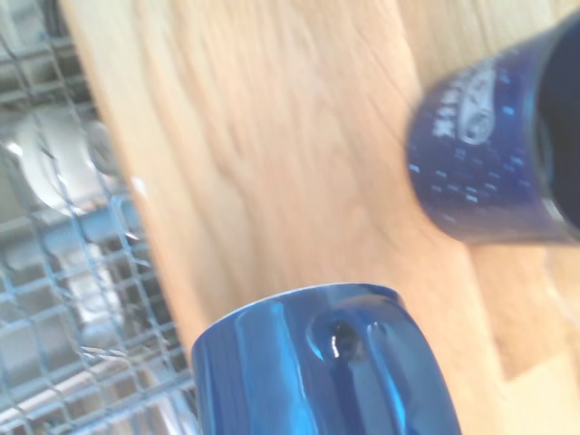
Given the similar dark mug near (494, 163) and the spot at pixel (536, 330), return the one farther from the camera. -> The spot at pixel (536, 330).
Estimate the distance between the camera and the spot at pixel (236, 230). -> 9.7 in.
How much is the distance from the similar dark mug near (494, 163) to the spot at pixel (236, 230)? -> 4.5 in.
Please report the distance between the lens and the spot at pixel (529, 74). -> 8.0 in.
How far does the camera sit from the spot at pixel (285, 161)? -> 10.1 in.
